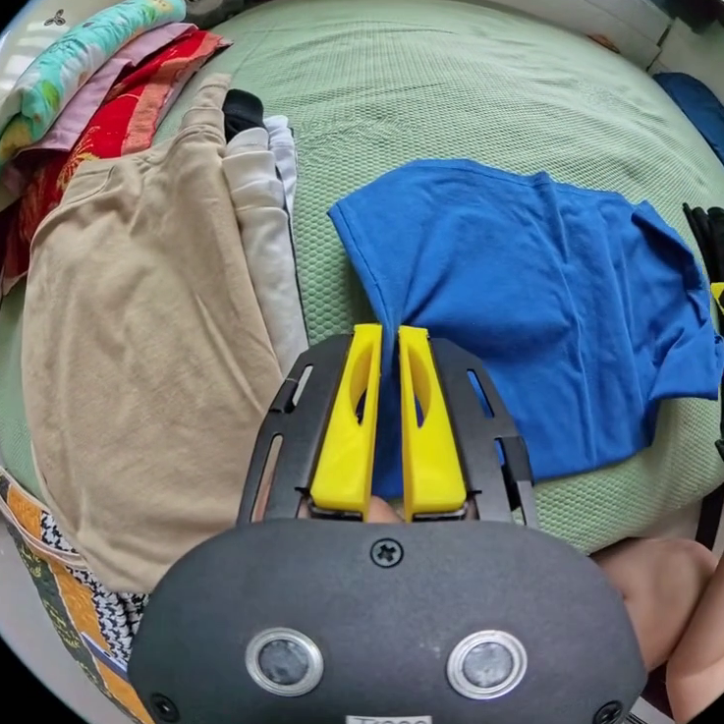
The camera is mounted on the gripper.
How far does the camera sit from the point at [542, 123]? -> 23.6 cm
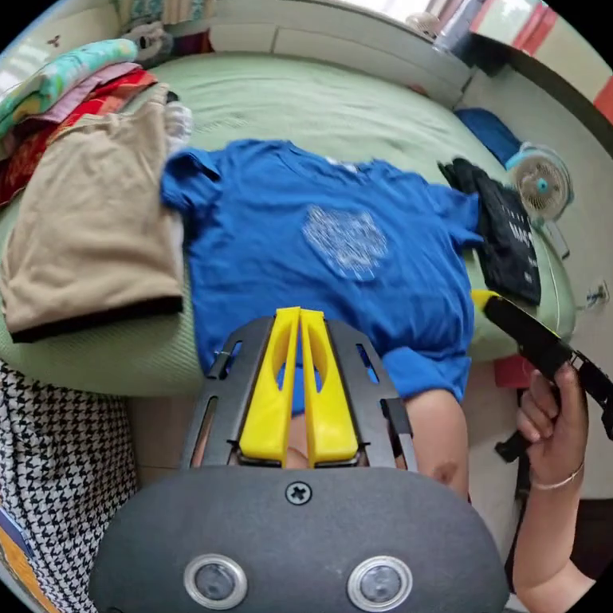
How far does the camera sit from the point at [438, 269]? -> 33.6 cm
